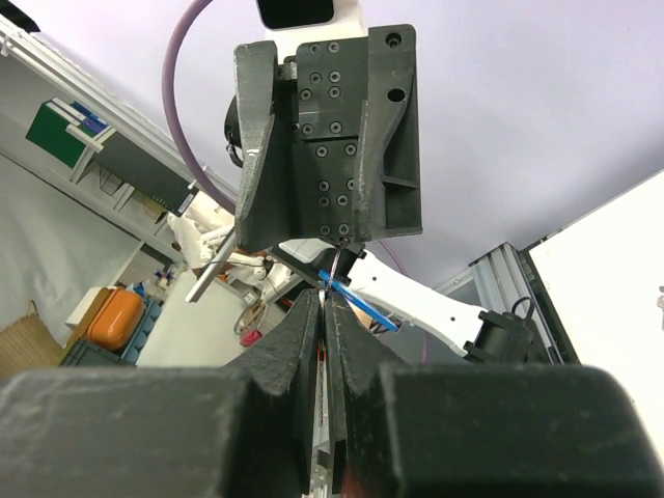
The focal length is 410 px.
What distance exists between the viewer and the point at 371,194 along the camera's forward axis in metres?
0.148

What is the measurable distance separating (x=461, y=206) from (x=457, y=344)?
0.320 metres

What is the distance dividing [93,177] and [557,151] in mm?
2938

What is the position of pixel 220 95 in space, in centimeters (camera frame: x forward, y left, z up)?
(66.2, 17.8, 24.7)

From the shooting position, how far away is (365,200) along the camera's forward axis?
0.142 m

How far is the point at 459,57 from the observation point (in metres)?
0.603

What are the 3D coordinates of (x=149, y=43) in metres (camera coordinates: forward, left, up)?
(0.626, 0.278, 0.317)

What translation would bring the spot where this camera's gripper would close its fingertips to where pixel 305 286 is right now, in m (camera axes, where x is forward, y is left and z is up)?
(1.383, 0.088, -0.128)

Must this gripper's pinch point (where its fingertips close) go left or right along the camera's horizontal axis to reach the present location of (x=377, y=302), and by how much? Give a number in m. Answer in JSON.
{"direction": "right", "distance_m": 0.070}

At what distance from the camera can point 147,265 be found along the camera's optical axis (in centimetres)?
304.5

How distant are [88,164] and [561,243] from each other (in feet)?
9.350

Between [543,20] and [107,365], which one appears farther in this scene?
[107,365]

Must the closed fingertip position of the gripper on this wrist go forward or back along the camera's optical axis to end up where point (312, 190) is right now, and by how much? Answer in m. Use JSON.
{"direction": "forward", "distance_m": 0.063}

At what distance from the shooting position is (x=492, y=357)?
52.0cm

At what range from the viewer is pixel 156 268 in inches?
121.33

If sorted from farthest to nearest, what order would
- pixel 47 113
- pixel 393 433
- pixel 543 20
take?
pixel 47 113, pixel 543 20, pixel 393 433

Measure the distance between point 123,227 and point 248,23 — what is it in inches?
109.25

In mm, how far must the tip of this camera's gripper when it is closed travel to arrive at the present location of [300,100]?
110

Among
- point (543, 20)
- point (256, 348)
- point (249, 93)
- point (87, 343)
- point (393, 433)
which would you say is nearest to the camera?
point (393, 433)

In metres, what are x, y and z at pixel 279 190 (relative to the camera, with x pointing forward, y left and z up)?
(0.187, 0.023, 0.026)

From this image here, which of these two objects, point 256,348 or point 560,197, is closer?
point 256,348

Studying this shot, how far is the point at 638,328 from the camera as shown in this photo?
1.761 feet

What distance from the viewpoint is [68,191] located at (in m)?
2.776

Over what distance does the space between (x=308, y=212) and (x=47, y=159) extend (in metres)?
3.156

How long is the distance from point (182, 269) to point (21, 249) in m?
0.976

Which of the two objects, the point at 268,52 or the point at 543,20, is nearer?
the point at 268,52

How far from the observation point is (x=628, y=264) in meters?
0.599
